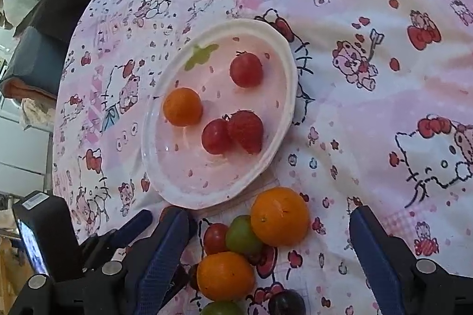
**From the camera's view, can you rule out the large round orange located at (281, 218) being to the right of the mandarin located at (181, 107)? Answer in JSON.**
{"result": "no"}

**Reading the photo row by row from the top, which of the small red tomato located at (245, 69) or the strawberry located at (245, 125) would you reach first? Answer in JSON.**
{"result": "the small red tomato"}

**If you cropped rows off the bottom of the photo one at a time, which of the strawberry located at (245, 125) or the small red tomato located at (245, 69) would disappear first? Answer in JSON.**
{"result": "the strawberry"}

